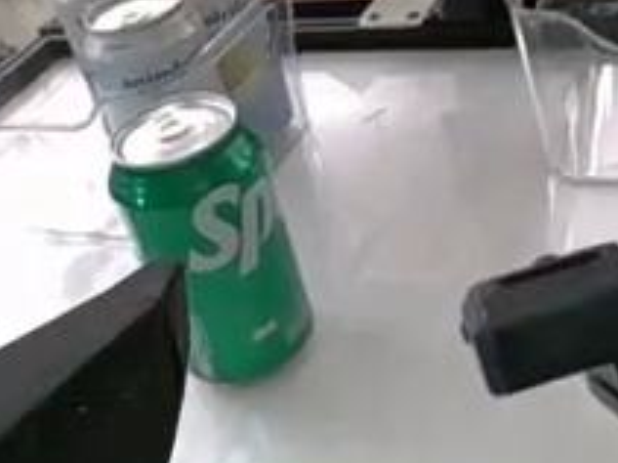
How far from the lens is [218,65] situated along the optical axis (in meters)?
0.520

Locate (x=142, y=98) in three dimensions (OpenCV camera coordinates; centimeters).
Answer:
(-8.6, -7.1, 50.3)

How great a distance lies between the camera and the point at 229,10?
1.768 ft

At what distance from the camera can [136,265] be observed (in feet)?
1.791

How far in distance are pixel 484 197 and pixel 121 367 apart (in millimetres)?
439

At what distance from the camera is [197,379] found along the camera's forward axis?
1.499 feet

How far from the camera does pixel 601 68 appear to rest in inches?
23.07

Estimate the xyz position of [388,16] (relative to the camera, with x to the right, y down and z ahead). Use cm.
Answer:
(5.9, -15.9, 69.0)

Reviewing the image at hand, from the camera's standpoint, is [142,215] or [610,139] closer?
[142,215]

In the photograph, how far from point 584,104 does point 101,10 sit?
0.945ft

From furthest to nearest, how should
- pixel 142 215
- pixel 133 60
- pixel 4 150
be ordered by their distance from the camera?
pixel 4 150 > pixel 133 60 > pixel 142 215

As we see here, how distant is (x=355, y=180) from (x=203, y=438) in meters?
0.193

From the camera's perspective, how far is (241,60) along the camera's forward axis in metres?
0.542

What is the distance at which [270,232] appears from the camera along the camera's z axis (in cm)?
40.9

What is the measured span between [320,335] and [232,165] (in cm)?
11.3

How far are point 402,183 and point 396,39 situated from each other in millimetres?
174

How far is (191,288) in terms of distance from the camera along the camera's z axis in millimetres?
404

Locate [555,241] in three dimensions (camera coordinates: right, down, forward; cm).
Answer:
(12.5, 0.5, 47.1)

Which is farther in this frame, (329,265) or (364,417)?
(329,265)

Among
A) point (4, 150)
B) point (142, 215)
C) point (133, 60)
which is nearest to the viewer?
point (142, 215)

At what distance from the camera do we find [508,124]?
1.863 feet

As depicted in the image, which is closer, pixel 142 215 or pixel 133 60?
pixel 142 215

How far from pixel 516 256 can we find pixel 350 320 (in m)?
0.089
